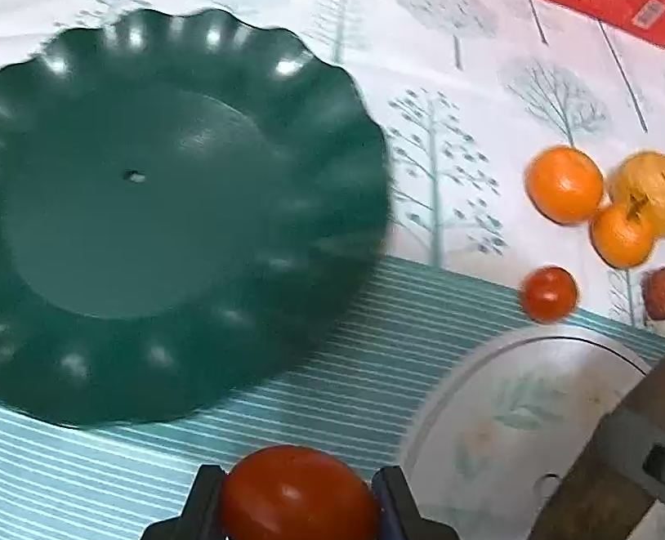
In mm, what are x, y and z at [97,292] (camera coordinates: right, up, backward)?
(-103, -7, -204)

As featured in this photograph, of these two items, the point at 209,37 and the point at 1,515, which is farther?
the point at 209,37

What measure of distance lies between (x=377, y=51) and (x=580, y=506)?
0.286m

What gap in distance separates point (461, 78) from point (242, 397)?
25.0 cm

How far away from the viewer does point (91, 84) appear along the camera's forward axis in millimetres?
251

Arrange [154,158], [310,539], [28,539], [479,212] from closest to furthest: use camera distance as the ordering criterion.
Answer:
[310,539] → [28,539] → [154,158] → [479,212]

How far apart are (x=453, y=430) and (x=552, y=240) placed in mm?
127

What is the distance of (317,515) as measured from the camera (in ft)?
0.312

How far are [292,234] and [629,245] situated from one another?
0.601ft

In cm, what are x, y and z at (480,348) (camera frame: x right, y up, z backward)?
(7.0, -3.5, -22.8)

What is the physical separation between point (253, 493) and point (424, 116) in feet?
0.813

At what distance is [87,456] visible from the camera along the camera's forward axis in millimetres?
177

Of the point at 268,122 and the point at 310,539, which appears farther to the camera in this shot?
the point at 268,122

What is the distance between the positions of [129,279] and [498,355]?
0.570 feet

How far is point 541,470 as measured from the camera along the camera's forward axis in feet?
0.677

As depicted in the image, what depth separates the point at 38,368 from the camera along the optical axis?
17.3cm

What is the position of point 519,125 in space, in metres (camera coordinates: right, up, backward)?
(0.121, 0.097, -0.304)

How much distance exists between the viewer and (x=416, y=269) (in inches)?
9.46

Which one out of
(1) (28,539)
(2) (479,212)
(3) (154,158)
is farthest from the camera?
(2) (479,212)

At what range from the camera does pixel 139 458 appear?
0.593ft

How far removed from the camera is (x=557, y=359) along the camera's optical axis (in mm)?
233

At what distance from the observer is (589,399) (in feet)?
0.743

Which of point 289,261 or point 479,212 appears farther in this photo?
point 479,212
